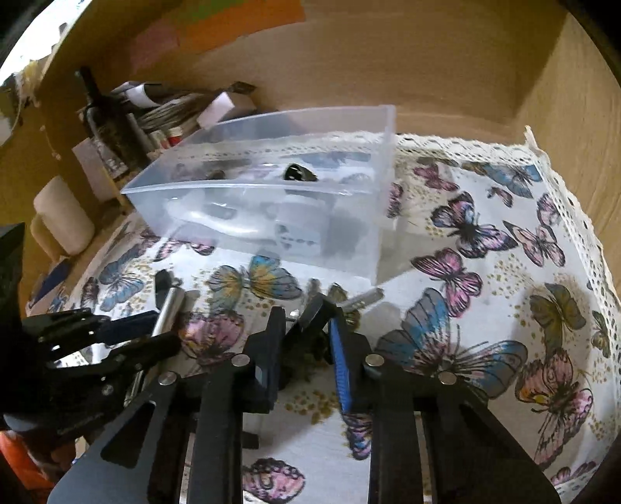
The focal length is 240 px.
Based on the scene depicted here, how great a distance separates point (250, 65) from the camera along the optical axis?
28.9 centimetres

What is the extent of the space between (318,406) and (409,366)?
2.14 inches

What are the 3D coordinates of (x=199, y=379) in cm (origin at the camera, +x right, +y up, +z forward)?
(-3.5, -4.1, 6.8)

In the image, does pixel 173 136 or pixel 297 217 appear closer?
pixel 297 217

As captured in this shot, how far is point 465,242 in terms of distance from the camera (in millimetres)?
160

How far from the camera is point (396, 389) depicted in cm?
5.9

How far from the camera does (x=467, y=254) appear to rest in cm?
15.3

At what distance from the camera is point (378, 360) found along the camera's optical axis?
74 mm

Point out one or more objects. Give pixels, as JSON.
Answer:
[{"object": "bin", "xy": [384, 163]}]

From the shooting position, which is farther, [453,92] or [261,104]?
[261,104]

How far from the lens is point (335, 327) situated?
3.89 inches

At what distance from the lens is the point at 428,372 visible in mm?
109

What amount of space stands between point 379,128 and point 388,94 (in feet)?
0.408

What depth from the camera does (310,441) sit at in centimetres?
9.7

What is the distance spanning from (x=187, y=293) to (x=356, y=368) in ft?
0.519

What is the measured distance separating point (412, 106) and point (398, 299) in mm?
305

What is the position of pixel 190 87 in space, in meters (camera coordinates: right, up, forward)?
(-0.217, 0.322, 0.331)

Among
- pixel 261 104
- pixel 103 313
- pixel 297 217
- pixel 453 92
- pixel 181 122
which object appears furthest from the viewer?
pixel 261 104
